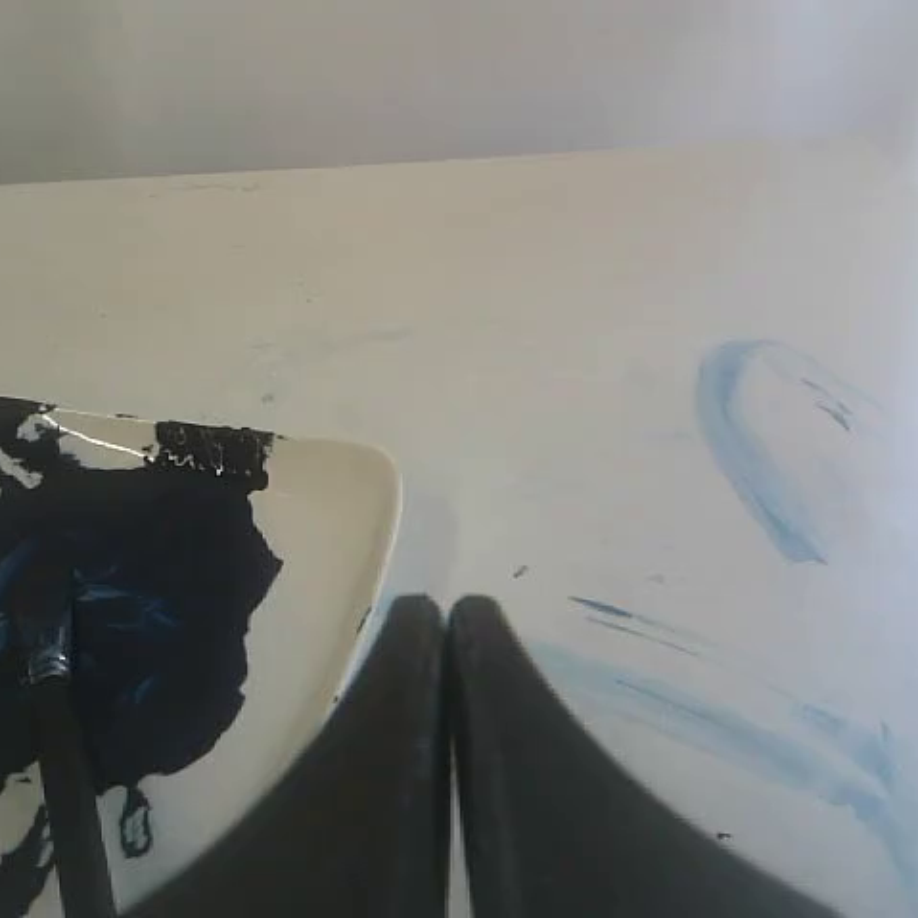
Moving straight along its axis, the tool tip reaches the level of the plate at pixel (372, 508) after 21.9cm.
In its own frame, the gripper should go toward the brush at pixel (68, 765) by 10.9cm left and 12.6cm down.
Measured against the claw, the plate at pixel (372, 508) lies left.
Along the gripper's pointing direction, the brush at pixel (68, 765) lies ahead of the fingertips by 13.4cm.
